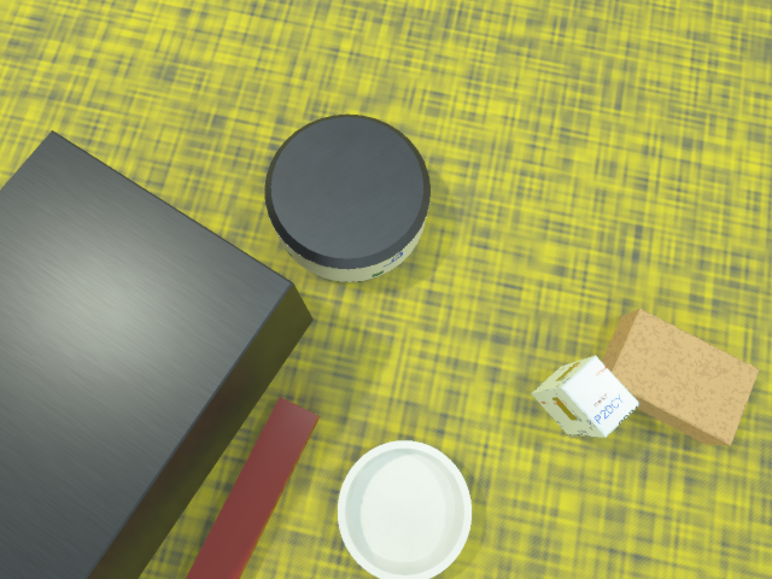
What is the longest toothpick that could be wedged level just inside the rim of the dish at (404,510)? 0.056 m.
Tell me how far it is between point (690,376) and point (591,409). 0.068 m.
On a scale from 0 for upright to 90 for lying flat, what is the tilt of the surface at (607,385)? 90 deg.
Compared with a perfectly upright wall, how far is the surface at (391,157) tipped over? 90 deg.
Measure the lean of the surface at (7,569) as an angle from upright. 90 deg.
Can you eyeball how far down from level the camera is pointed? 76 deg.
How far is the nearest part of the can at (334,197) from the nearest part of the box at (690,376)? 0.116 m.
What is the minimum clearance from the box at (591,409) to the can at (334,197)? 0.097 m.
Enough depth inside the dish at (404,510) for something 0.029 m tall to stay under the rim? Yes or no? No.
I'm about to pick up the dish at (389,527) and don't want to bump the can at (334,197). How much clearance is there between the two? 0.085 m.
